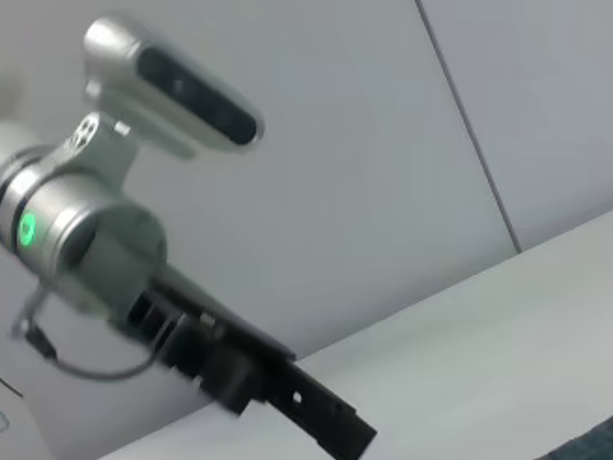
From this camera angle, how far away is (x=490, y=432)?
597 millimetres

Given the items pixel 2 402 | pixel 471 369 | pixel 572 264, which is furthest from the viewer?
pixel 2 402

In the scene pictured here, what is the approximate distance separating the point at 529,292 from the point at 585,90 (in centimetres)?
19.2

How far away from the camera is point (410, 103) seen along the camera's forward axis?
857mm

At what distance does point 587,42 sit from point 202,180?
31.5cm

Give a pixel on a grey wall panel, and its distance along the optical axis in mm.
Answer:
(518, 6), 862 mm

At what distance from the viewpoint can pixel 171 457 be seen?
2.505 ft

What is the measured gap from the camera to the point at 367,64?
0.846m

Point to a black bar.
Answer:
(331,427)

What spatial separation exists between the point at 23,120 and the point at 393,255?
0.963 feet

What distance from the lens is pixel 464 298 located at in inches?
32.59

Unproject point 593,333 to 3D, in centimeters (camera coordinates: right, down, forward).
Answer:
(16.8, 6.1, 66.7)

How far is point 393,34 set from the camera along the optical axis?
84.6 cm

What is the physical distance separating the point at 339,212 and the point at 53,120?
222 mm

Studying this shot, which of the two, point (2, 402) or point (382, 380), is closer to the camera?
point (382, 380)

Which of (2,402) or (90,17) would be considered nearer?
(90,17)

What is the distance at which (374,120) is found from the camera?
0.853 m

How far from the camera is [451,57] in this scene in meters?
0.858

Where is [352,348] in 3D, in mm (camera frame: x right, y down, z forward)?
(33, 86, 823)
